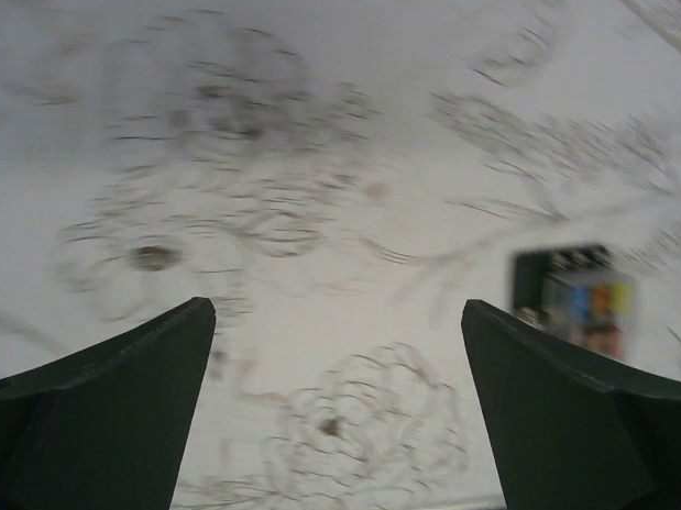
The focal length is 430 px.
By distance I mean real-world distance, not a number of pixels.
**how far between the spot at pixel <111, 396> and the spot at pixel <625, 163>
A rough figure will do.**
I get 313 millimeters.

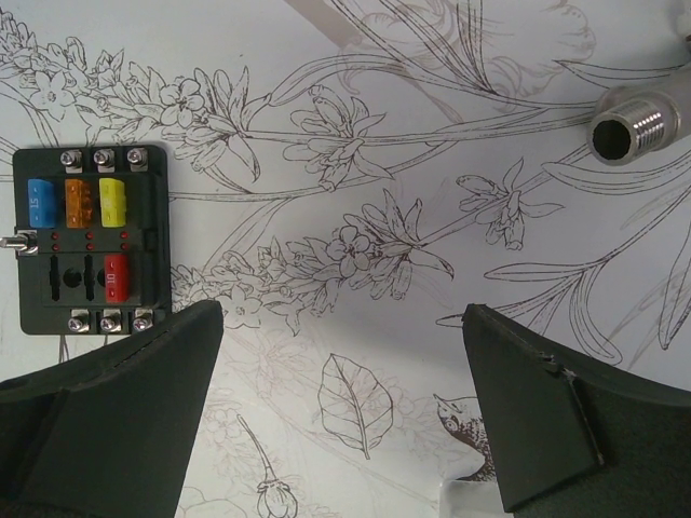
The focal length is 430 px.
**how far between the spot at pixel <53, 301> and the spot at pixel <68, 304>
A rough figure will do.**
I get 7 millimeters.

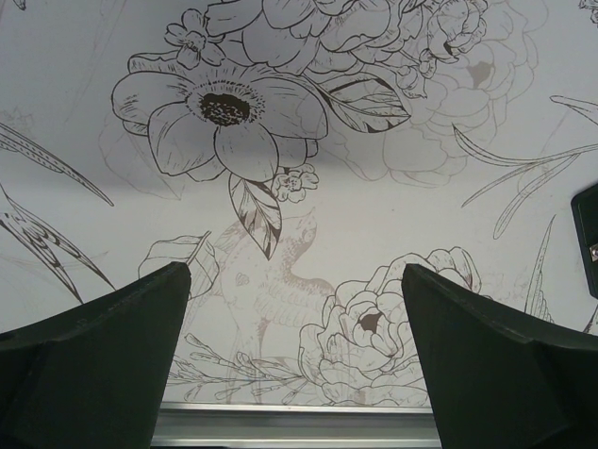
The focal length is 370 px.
**how far between the spot at pixel <461, 84> and the spot at pixel <372, 82>
A rough figure will do.**
I get 48 millimeters.

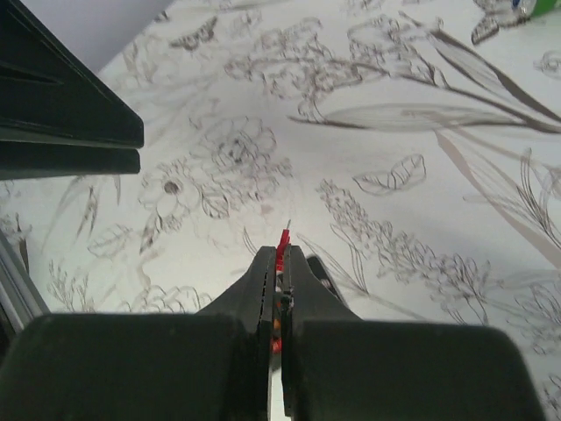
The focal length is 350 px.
**how far between the spot at pixel <46, 227> and the spot at pixel <74, 221>
A rough figure will do.**
I get 47 millimeters.

